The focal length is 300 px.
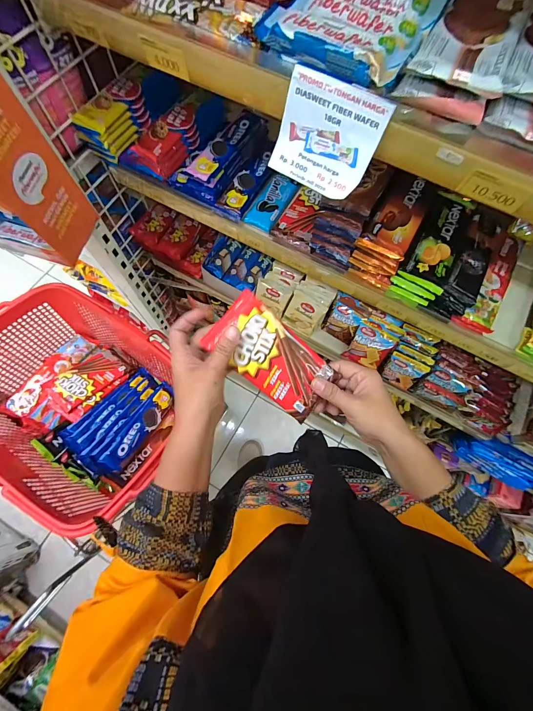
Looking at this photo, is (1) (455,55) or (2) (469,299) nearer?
(1) (455,55)

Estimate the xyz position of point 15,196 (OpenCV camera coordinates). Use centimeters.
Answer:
(-29.4, -18.7, 34.8)

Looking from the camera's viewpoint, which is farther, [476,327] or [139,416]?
[139,416]

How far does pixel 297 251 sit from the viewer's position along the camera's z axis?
478 millimetres

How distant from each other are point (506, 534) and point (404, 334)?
0.424 m

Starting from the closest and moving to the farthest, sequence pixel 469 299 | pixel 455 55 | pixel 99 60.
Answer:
pixel 455 55 < pixel 469 299 < pixel 99 60

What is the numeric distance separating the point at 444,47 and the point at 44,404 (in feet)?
2.524

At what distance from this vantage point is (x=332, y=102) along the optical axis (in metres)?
0.266

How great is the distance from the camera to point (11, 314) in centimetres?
55.0

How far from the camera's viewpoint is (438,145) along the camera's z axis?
0.848 feet

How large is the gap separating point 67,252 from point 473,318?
2.010 feet

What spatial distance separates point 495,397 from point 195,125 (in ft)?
2.593

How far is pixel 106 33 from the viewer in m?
0.323

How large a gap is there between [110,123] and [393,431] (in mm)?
599

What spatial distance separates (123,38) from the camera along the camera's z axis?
31.8 cm

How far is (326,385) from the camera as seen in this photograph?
323mm

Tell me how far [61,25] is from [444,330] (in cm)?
64.1

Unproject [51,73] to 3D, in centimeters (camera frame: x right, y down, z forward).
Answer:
(-29.9, -39.2, 41.3)

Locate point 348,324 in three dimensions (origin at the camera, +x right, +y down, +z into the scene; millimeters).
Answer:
(186, -70, 676)

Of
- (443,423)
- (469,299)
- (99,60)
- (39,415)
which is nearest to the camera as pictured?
(469,299)

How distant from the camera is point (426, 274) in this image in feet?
1.349

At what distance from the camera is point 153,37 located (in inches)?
11.89

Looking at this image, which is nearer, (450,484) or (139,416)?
(450,484)
